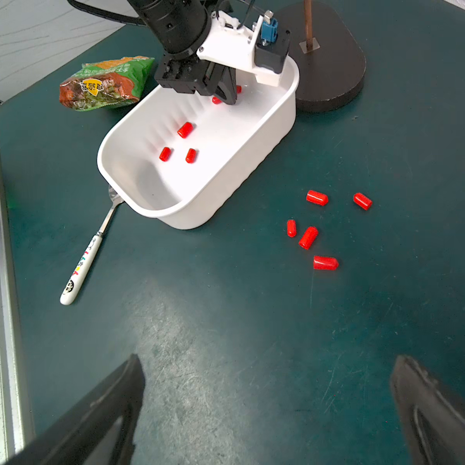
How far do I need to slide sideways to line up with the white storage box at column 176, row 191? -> 4.8 in to the left.
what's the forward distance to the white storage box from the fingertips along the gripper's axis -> Approx. 11.0 in.
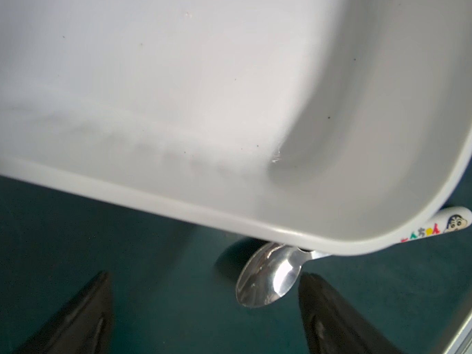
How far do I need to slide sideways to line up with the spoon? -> 1.4 in to the right.
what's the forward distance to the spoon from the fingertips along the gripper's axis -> Approx. 1.2 in.
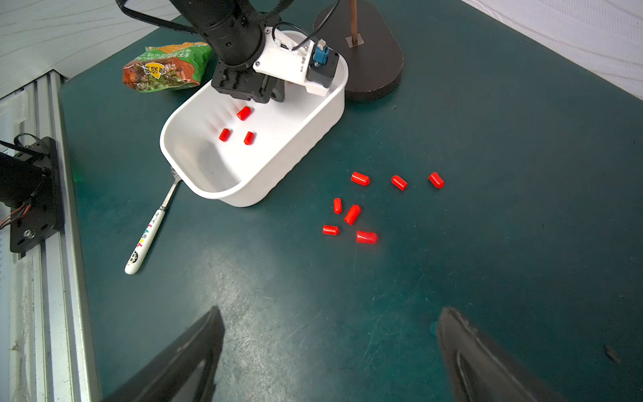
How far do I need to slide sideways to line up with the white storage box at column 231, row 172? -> 5.7 in to the left.
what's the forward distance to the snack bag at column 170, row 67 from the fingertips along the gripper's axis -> Approx. 13.8 in.
